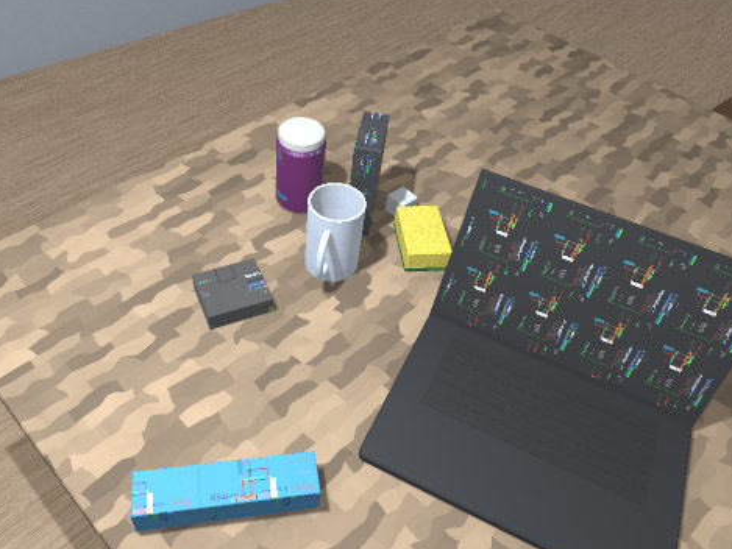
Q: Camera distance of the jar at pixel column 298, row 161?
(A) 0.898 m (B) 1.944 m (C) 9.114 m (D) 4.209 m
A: (A)
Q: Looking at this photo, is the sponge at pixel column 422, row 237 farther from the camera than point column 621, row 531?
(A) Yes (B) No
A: (A)
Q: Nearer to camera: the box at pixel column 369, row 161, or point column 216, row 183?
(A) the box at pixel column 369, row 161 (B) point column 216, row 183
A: (A)
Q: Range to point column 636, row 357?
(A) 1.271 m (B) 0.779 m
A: (B)
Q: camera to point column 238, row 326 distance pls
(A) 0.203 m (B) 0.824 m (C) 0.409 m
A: (B)
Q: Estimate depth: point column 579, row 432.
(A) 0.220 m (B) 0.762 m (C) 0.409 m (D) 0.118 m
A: (B)
